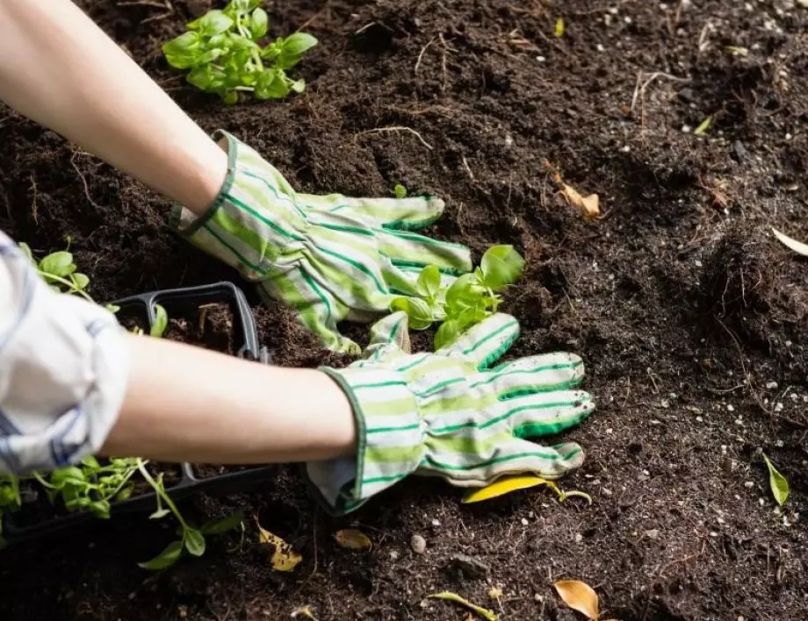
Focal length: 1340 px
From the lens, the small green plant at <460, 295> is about 109.0 centimetres away.
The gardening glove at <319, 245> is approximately 10.7 centimetres in width.
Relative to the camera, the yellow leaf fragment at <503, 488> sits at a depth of 101.8 centimetres.
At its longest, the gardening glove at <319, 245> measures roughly 22.9 centimetres.
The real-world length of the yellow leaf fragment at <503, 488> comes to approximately 6.5 centimetres.
